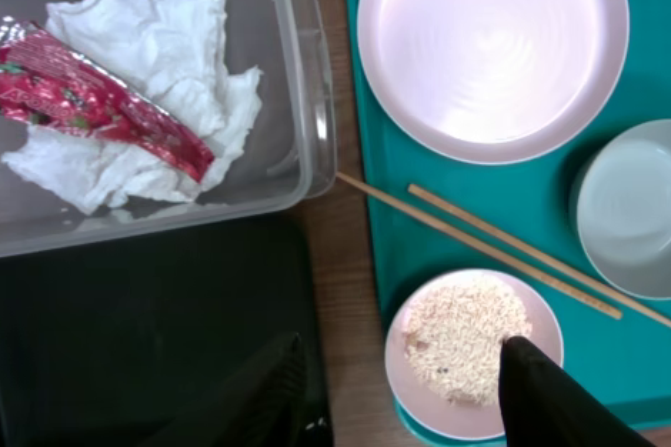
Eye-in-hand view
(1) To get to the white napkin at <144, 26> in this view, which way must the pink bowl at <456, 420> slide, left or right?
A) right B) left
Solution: B
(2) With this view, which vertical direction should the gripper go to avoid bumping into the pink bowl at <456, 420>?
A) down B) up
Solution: B
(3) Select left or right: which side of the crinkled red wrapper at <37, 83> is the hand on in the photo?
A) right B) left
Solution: A
